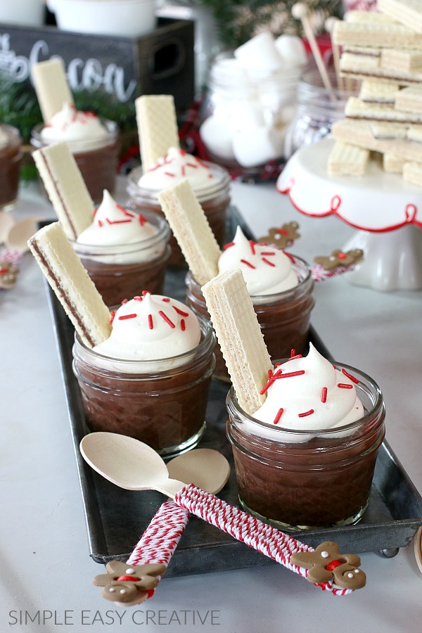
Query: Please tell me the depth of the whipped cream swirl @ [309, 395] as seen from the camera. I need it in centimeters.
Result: 49.0
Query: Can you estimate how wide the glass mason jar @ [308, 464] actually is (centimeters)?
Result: 7.2
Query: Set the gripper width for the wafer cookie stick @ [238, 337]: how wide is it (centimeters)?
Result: 1.9
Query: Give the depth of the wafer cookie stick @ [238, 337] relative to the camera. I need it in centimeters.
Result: 50.1
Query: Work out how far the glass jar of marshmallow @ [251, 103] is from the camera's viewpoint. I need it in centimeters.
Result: 93.2
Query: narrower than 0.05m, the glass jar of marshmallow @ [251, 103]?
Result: no
